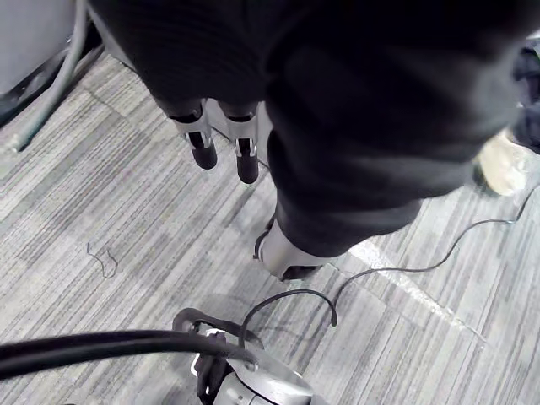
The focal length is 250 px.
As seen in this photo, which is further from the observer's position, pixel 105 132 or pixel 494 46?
pixel 105 132

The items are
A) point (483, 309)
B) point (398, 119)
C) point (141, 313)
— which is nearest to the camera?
point (398, 119)

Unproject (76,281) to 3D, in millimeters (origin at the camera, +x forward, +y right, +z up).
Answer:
(553, -436, -153)

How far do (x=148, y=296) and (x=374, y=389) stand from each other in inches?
23.32

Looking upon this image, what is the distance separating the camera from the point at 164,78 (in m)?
0.09

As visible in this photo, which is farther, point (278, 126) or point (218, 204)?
point (218, 204)

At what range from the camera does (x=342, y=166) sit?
7.5cm

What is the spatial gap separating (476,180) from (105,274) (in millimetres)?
1074

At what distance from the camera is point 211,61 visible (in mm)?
74

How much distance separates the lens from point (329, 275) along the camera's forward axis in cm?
66.5

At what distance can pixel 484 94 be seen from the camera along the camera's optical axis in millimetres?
76

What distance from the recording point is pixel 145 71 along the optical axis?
0.274 feet

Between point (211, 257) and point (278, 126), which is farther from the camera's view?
point (211, 257)

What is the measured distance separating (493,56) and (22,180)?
80.1cm

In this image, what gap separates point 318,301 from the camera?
2.125ft

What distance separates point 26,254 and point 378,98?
75.0 centimetres

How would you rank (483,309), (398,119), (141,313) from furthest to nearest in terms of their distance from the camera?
(483,309) → (141,313) → (398,119)

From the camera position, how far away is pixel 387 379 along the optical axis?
65.4 centimetres

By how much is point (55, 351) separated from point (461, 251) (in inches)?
36.45

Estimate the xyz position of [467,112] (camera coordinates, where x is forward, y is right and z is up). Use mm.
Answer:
(76, 56, 29)

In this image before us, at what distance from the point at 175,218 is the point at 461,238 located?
0.82 m

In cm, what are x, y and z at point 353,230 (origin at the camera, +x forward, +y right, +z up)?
(10.5, 3.1, -0.8)

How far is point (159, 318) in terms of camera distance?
56.4cm
